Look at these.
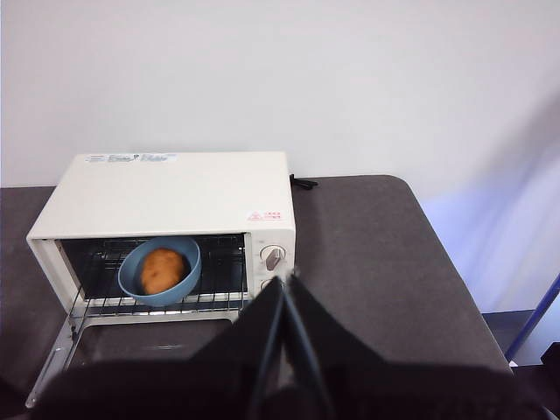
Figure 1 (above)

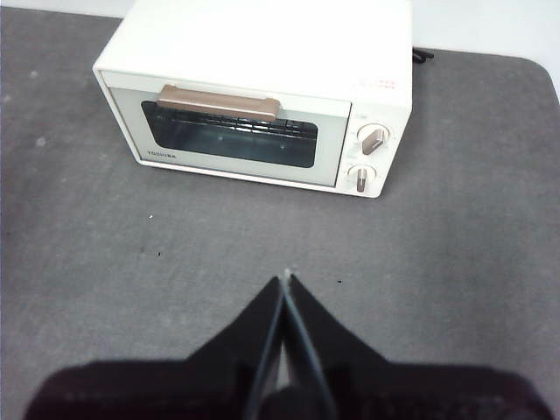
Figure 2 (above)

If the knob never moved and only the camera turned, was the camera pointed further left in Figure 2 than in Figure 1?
yes
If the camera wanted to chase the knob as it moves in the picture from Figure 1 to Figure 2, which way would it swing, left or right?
right
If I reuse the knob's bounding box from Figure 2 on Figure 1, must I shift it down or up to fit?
down
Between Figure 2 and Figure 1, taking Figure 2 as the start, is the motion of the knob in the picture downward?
yes
